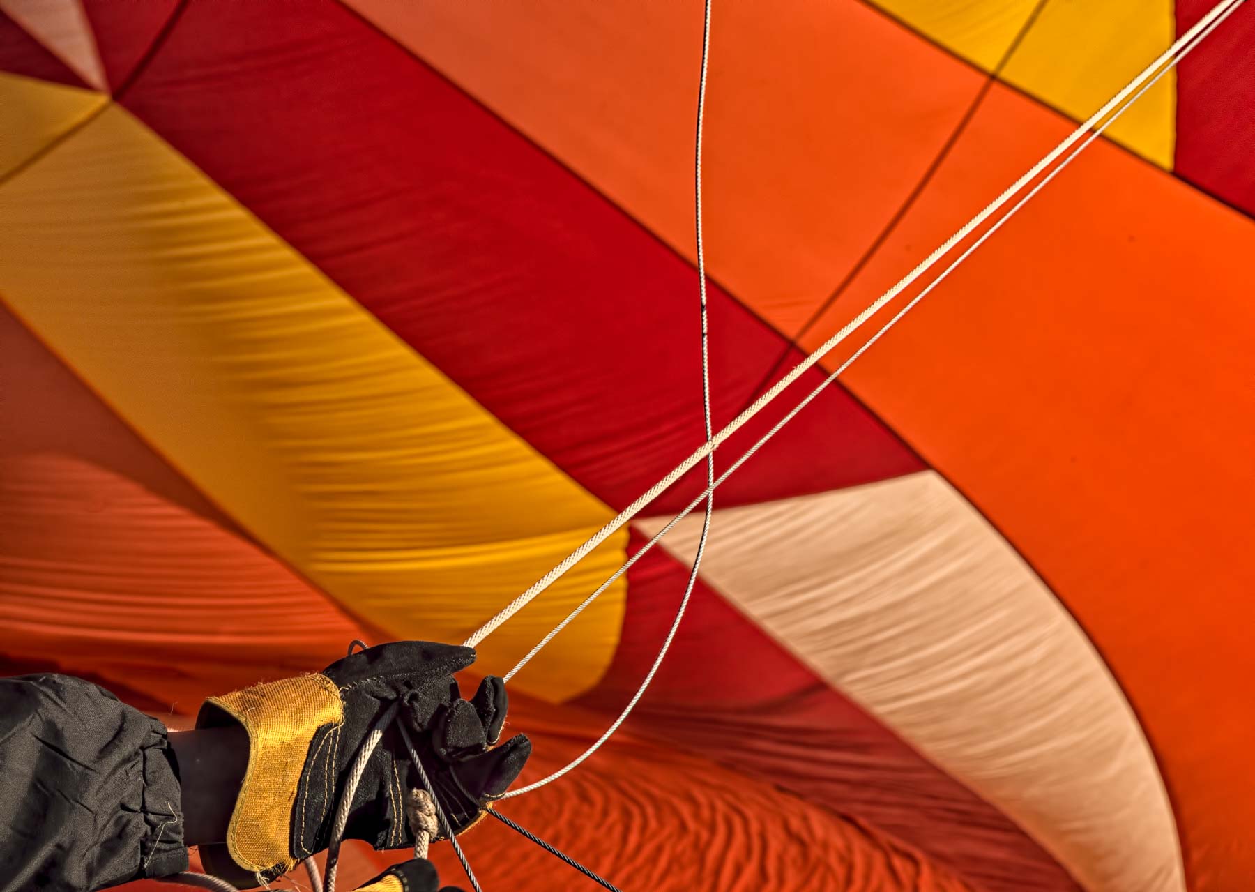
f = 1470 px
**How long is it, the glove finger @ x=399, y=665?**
Roughly 3.5 in.

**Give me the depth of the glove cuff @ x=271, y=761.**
Roughly 32.1 in.

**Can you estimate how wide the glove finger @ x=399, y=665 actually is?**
Roughly 1.1 in.

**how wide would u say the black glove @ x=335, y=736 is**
Roughly 4.4 in.

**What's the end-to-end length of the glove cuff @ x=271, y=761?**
Roughly 4.3 in.

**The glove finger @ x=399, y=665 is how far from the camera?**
Roughly 34.0 in.

